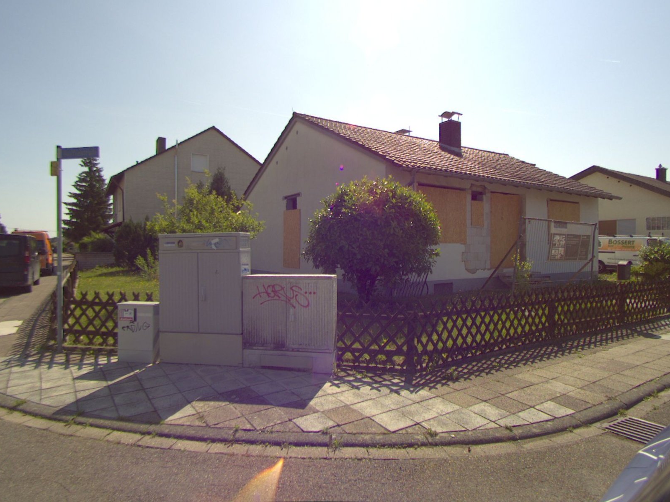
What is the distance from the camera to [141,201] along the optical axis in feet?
92.6

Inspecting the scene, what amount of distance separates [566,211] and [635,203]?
1421 centimetres

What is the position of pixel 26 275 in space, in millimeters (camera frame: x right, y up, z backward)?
(-10069, -774, -13186)

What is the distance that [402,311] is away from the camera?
26.6 ft

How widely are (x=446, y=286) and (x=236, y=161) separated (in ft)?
77.2

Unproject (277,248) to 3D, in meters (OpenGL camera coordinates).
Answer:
(-2.30, 0.08, -16.34)

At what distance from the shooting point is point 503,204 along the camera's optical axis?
14.4 metres

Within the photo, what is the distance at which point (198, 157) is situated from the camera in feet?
99.7

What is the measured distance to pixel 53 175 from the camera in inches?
222

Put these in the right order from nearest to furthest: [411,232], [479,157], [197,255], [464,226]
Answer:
[197,255] → [411,232] → [464,226] → [479,157]

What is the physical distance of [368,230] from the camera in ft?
25.5

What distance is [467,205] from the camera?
1287cm

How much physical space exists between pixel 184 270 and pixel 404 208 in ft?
14.5

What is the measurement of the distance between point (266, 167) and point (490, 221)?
8.91m

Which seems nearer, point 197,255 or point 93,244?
point 197,255

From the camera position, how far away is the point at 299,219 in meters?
14.8

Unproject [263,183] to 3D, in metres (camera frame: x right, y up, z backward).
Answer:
(-3.03, 2.73, -17.40)

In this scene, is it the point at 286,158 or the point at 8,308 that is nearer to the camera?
the point at 8,308

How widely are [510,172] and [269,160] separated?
29.3 ft

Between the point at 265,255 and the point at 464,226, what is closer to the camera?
the point at 464,226

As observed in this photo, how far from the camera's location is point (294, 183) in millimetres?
15146

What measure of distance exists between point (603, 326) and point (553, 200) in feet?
29.8

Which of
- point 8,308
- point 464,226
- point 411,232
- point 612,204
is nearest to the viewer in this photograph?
point 411,232
